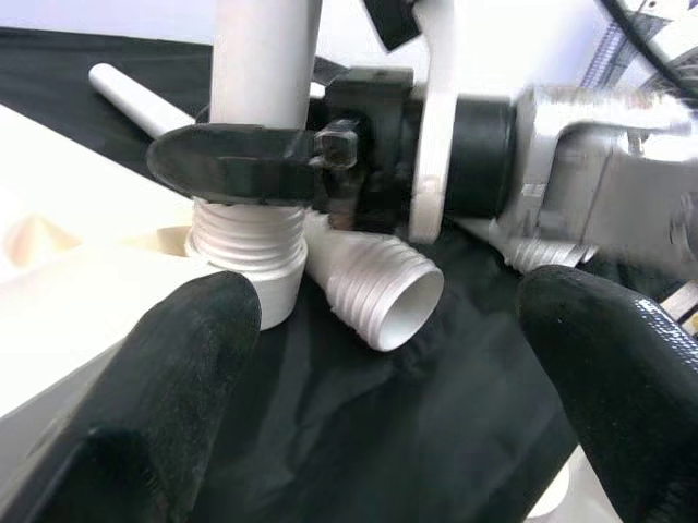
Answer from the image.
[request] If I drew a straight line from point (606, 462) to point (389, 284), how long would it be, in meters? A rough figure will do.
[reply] About 0.13 m, straight-line.
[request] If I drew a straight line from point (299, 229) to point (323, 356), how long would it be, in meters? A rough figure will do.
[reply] About 0.07 m, straight-line.
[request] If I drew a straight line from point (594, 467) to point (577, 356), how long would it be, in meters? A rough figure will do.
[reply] About 0.02 m, straight-line.
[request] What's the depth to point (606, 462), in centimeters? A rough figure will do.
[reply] Its depth is about 7 cm.
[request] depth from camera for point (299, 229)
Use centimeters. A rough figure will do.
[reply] Roughly 20 cm.
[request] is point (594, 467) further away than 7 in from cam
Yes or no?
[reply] No
